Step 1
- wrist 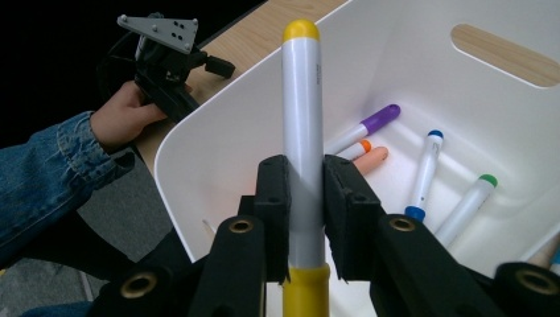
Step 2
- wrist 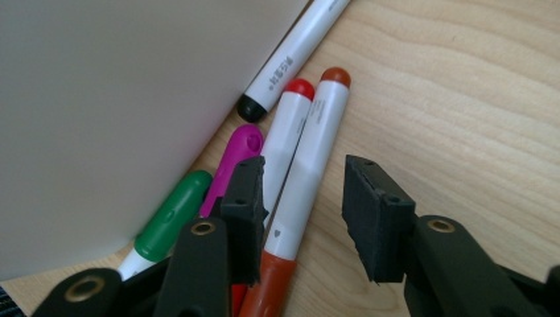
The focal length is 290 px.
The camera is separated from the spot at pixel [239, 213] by 7.0 centimetres.
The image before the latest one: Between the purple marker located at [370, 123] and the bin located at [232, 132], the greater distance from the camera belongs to the purple marker.
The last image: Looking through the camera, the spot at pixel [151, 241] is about 13.0 centimetres away.
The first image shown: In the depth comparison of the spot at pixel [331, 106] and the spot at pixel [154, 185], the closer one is the spot at pixel [331, 106].
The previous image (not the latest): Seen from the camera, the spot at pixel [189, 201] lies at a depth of 20.2 centimetres.
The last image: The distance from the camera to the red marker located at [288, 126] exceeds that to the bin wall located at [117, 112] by 4.0 centimetres.
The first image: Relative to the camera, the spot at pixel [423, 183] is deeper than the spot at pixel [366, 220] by 19.6 centimetres.
